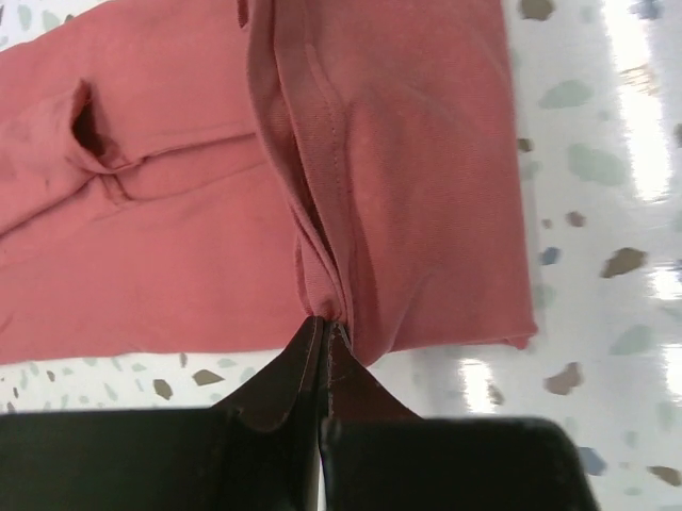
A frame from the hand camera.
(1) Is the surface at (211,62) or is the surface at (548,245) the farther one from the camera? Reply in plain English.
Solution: The surface at (211,62), it's more distant.
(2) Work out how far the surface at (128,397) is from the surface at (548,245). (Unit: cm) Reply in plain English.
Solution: 31.8 centimetres
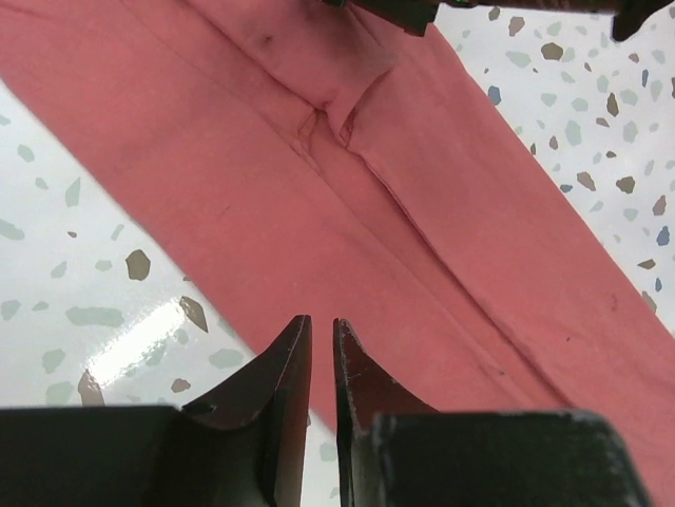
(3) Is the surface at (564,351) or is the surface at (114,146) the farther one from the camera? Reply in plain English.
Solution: The surface at (564,351), it's more distant.
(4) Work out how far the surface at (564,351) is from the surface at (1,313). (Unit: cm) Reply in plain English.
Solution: 38.3 centimetres
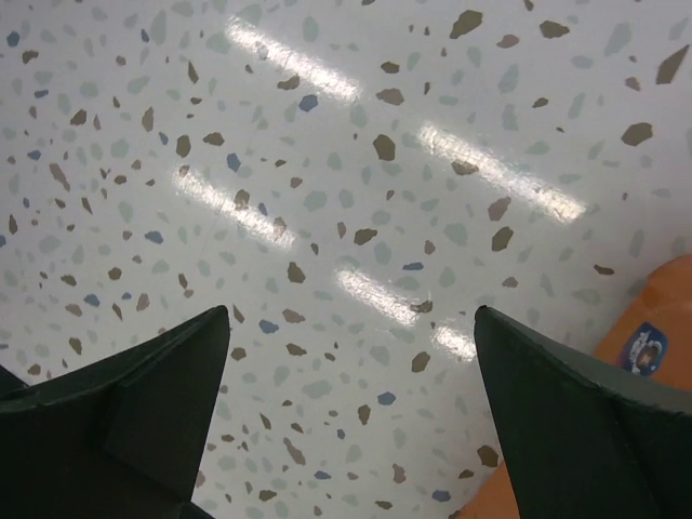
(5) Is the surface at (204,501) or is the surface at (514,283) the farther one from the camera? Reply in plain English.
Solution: The surface at (204,501), it's more distant.
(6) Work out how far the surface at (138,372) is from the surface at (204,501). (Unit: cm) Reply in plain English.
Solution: 42.4 centimetres
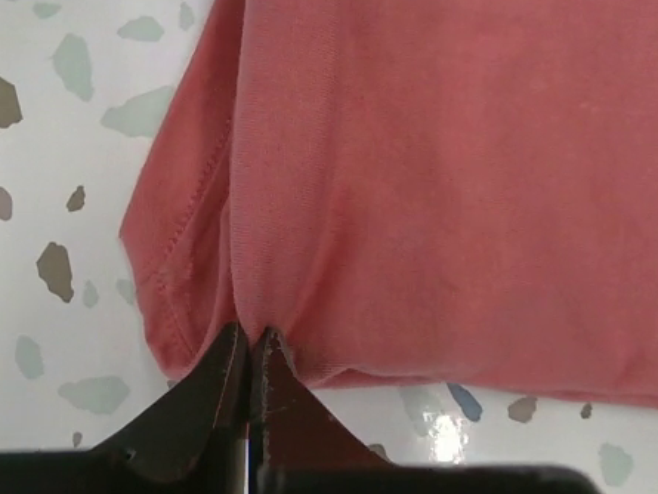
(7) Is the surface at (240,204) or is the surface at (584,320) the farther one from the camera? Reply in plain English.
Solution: The surface at (584,320), it's more distant.
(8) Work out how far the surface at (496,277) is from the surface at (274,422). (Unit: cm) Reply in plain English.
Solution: 11.6 centimetres
